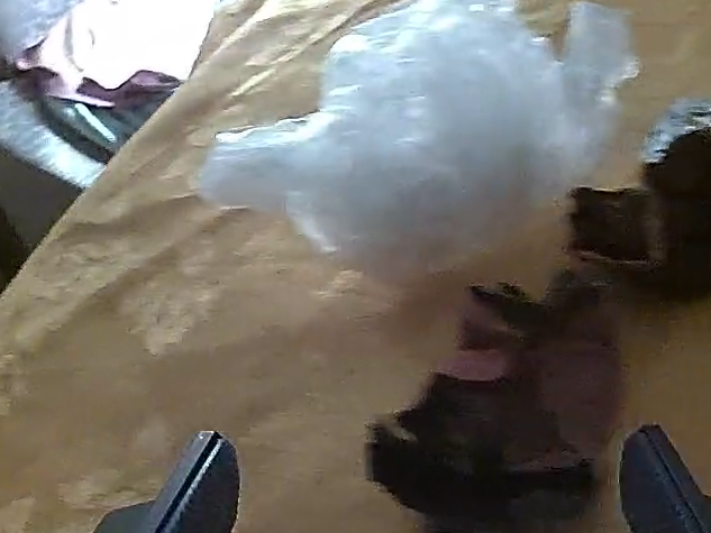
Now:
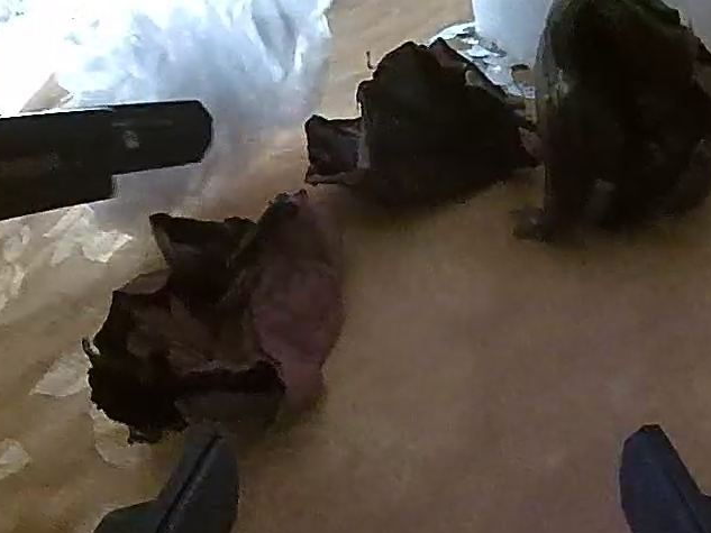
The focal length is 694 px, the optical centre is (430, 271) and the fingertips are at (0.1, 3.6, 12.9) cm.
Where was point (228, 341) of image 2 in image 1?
[548, 430]
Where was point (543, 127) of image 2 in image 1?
out of view
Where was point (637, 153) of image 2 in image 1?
out of view
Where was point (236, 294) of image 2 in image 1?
[524, 373]
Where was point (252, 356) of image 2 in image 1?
[564, 449]
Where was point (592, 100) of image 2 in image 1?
out of view
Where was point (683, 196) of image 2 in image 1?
out of view
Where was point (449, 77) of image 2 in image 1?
out of view
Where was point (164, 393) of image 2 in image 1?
[492, 490]
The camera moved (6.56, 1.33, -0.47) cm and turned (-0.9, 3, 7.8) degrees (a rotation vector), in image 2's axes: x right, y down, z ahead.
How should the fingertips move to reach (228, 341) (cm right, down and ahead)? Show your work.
In image 1: (548, 430)
Lens distortion: small
With the camera's turn undone = (548, 430) rotated by (0.9, -3, -7.8) degrees = (530, 403)
Disparity in x = 530 - 228 = 302 px
Pixels from centre = 530 - 430 = 100 px
Depth = (focal length × move right - pixels from centre × move ahead) / disparity = (694 × 6.56 - 100 × (-0.47)) / 302 = (4552.64 - (-47)) / 302 = 4599.64 / 302 = 15.2 cm
Right of the camera ≈ -4.6 cm
Down from the camera ≈ 1.6 cm
Offset = (right, down, depth) - fingertips = (-4.6, 1.6, 15.2) - (0.1, 3.6, 12.9) = (-4.7, -2.0, 2.3) cm
Is that point where the fingertips would close? no
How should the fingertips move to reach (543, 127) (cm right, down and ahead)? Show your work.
In image 1: out of view, so can't triangulate
Estimated depth ≈ 16.7 cm
Right of the camera ≈ 2.8 cm
Down from the camera ≈ -3.6 cm
Offset = (right, down, depth) - fingertips = (2.8, -3.6, 16.7) - (0.1, 3.6, 12.9) = (2.7, -7.2, 3.8) cm
Is that point where the fingertips would close? no
